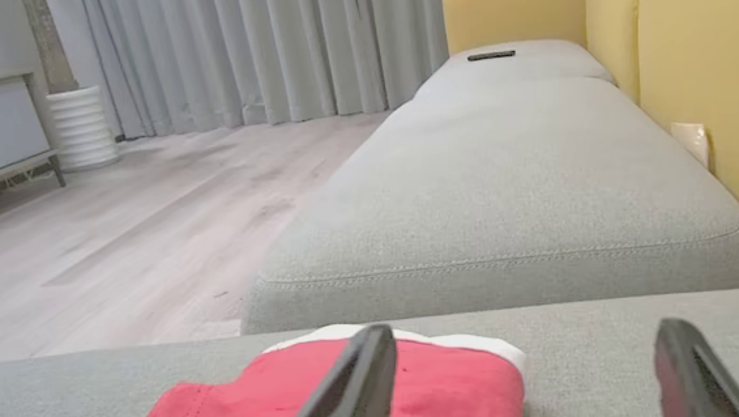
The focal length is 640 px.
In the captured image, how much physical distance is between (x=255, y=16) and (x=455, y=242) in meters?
3.509

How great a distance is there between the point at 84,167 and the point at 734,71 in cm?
332.5

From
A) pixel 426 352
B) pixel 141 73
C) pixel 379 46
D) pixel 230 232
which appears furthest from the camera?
pixel 141 73

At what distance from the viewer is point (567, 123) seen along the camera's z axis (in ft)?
3.237

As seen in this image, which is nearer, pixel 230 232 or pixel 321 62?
pixel 230 232

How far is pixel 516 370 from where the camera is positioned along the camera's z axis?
0.283 m

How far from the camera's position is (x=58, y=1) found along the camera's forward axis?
13.071 feet

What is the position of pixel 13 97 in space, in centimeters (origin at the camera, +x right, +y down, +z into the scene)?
(-139.8, -42.7, 300.8)

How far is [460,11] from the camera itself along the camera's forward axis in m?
2.849

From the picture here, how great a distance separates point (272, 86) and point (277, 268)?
3.429 meters

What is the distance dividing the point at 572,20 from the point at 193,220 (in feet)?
5.486

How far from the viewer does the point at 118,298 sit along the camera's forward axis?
1.700 metres

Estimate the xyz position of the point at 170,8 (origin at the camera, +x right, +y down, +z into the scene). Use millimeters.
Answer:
(-1060, -1083, 4035)

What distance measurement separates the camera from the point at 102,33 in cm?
416.6

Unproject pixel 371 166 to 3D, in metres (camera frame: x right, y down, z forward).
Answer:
(0.006, -0.058, 0.963)

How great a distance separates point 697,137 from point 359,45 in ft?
10.211

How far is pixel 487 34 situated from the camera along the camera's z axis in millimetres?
2834

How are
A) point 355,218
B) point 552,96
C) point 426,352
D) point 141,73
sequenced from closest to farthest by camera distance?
point 426,352, point 355,218, point 552,96, point 141,73

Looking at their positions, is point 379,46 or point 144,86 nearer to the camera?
point 379,46

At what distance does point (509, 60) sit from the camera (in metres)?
1.933

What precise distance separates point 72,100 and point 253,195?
140.7 cm

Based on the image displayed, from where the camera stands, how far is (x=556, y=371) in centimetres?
32.9

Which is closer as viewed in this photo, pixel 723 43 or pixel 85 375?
pixel 85 375
